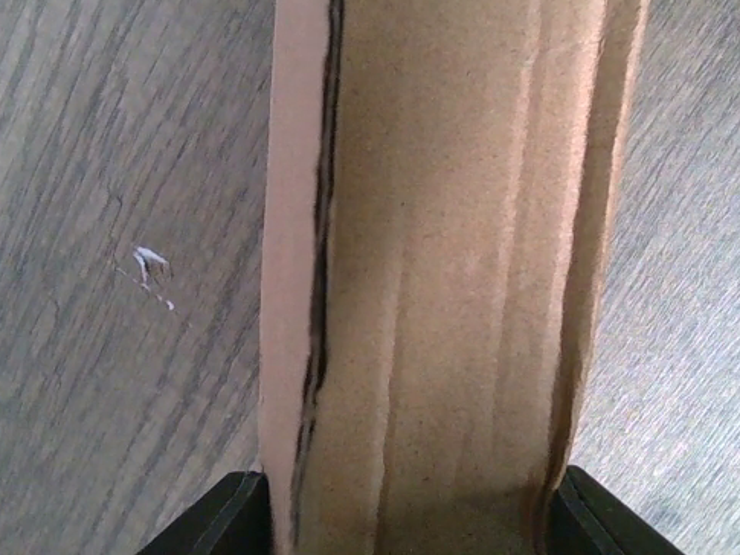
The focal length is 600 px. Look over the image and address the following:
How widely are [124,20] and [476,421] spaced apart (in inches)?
6.94

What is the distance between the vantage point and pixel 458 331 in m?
0.079

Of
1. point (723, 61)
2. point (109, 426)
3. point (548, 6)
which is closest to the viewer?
point (548, 6)

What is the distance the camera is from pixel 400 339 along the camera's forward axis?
0.079 metres

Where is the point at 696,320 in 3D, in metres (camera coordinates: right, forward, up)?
(0.089, 0.157, -0.012)

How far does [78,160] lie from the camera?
20.3cm

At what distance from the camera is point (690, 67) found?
151mm

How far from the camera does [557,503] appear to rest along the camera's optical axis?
0.080 m

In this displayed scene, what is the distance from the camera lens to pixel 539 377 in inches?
3.17

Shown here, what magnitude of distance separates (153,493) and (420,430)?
16.3 cm

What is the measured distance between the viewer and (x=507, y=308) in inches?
3.12

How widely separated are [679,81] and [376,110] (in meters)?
0.114

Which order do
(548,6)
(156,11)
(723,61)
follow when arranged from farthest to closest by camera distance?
1. (156,11)
2. (723,61)
3. (548,6)

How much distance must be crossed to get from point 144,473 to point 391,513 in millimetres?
157

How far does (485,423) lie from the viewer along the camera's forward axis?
81 mm

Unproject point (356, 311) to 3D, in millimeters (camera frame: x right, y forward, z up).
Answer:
(-2, 78, -5)

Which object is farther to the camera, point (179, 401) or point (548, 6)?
point (179, 401)

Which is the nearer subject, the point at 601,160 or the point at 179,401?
the point at 601,160

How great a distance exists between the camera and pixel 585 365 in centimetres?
8.1

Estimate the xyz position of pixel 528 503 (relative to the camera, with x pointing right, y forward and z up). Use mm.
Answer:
(22, 82, -32)

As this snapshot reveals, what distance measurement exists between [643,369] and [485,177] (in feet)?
0.367

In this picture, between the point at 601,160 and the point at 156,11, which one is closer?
the point at 601,160

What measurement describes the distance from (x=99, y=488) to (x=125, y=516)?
0.014 m
